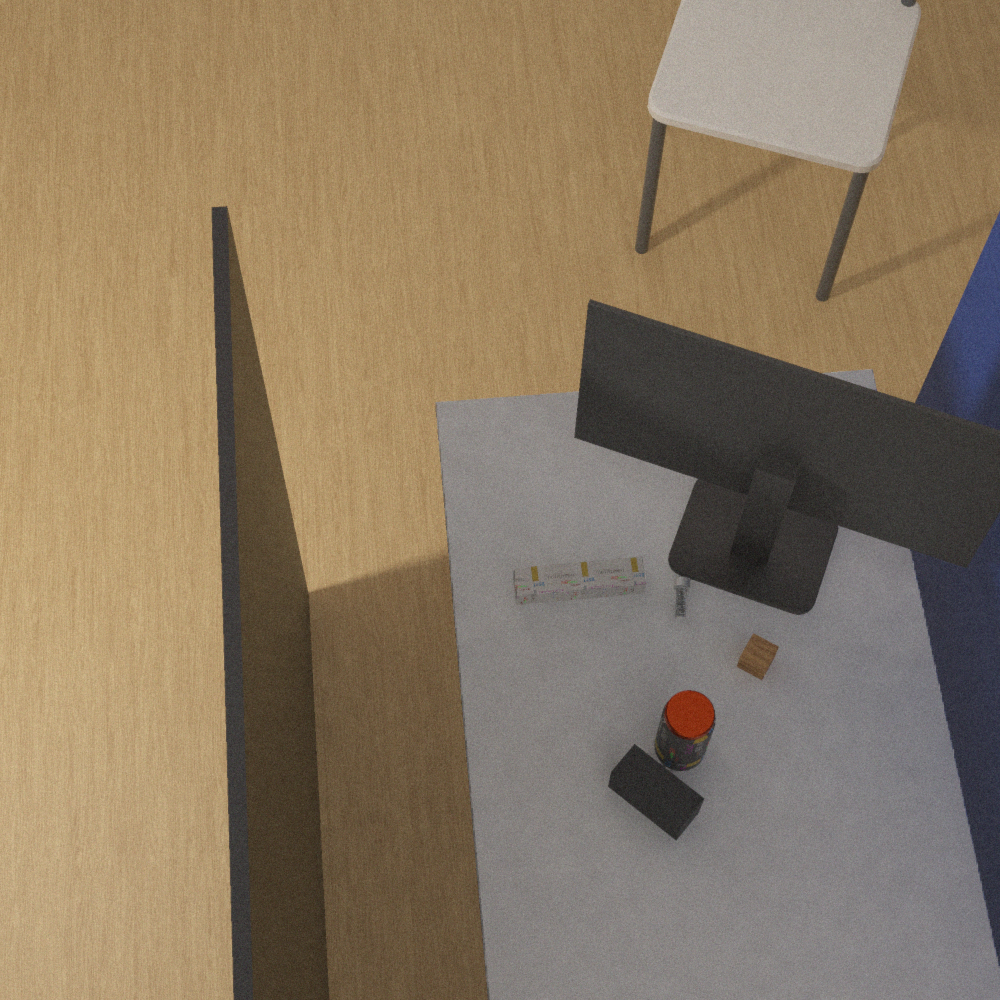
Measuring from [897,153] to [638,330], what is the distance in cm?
180.2

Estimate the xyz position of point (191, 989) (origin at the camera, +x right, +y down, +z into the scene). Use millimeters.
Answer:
(-519, 824, 3052)

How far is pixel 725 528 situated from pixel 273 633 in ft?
2.217

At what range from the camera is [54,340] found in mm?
3609

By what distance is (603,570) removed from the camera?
8.481ft

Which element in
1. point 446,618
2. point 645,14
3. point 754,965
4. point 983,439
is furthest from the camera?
point 645,14

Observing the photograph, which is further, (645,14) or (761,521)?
(645,14)

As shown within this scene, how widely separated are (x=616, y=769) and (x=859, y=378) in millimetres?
758

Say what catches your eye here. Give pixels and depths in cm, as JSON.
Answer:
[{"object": "jar", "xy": [684, 730], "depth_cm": 236.8}]

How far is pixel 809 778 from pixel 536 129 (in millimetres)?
1829

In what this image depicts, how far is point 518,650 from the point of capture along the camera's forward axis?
2567mm

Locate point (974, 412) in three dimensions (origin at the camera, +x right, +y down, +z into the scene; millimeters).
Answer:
(684, -126, 2615)

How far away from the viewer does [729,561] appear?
2621mm

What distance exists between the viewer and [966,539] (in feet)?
7.873

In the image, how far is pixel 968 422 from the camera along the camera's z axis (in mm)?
2167

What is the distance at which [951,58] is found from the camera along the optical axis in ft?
12.960

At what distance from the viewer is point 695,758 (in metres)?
2.446

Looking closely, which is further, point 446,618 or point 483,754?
point 446,618
